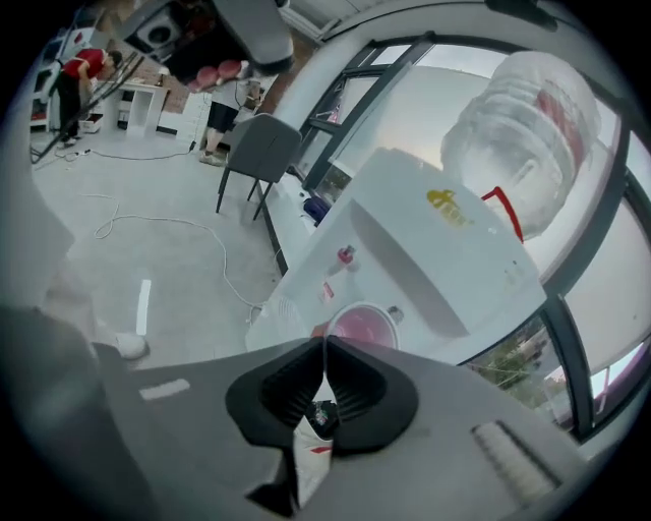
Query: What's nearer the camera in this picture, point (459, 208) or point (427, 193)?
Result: Point (459, 208), by the look of it.
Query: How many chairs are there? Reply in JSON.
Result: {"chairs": 1}
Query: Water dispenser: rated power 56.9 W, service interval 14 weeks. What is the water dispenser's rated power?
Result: 56.9 W
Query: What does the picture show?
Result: A black gripper holds a small white packet near a cup and a white water dispenser topped with a large clear bottle, with a chair and people in the background.
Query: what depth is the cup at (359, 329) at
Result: About 130 millimeters.
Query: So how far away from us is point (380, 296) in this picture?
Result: I'd say 230 millimeters.
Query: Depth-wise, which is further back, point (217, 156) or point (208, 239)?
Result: The farther one is point (217, 156).
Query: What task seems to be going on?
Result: Gripping a small white packet
